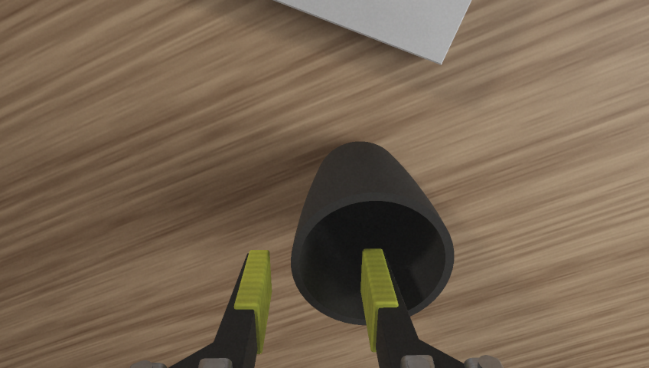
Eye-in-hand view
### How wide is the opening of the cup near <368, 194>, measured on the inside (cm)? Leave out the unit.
4.4

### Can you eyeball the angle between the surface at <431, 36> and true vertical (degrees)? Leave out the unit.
90

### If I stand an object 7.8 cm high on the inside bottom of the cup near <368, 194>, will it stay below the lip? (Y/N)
N

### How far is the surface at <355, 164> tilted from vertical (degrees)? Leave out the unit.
6

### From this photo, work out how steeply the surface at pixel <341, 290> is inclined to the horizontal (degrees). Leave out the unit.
86

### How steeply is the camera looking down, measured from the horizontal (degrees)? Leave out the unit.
64

